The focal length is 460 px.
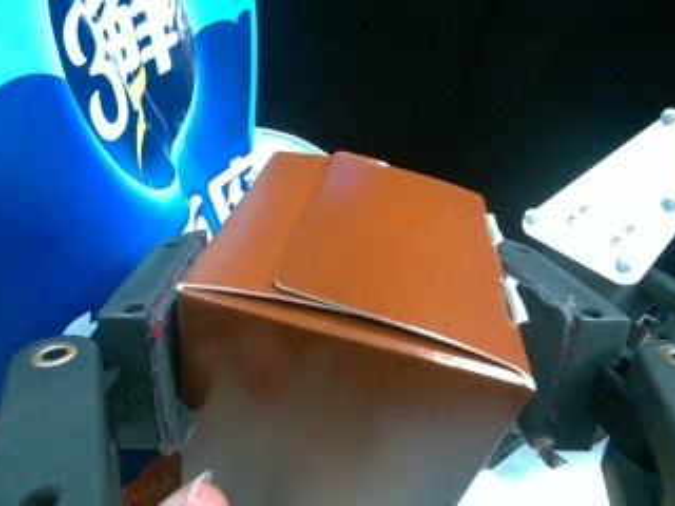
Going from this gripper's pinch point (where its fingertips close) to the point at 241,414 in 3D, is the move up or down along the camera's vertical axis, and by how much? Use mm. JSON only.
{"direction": "down", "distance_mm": 22}

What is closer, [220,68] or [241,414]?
[241,414]

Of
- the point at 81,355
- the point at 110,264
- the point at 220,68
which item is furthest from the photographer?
the point at 220,68

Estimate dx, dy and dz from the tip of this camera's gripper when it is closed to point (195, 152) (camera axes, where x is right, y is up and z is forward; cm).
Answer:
(-4.5, 3.8, 2.7)

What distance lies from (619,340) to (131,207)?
9.7 centimetres

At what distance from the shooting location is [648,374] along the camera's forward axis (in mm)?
68

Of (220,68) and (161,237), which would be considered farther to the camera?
(220,68)

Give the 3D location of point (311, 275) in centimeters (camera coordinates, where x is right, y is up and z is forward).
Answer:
(-0.5, -0.4, 7.6)

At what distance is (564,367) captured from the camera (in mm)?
78

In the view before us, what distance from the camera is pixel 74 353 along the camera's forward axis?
0.063 metres

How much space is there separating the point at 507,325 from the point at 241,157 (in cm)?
12.2

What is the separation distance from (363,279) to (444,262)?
18mm

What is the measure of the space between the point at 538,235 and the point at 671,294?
0.052 metres

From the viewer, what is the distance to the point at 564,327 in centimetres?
7.8

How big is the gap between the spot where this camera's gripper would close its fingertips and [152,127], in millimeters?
62

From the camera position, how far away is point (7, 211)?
0.069 m

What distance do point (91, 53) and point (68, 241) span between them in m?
0.038

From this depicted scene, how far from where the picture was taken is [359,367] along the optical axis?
72mm

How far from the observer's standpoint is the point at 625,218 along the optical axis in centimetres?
19.7

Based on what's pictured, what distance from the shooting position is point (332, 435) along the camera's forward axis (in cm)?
8.0

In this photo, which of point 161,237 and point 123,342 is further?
point 161,237

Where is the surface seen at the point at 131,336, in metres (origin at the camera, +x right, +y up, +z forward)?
(-0.031, -0.013, 0.067)

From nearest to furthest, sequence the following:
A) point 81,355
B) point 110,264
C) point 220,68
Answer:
point 81,355 < point 110,264 < point 220,68

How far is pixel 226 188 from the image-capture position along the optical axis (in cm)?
16.1

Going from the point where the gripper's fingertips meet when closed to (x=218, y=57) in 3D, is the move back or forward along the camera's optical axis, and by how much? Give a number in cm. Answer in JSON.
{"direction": "forward", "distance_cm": 3.1}

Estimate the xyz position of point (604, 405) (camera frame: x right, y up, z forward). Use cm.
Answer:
(4.1, -2.4, 7.5)
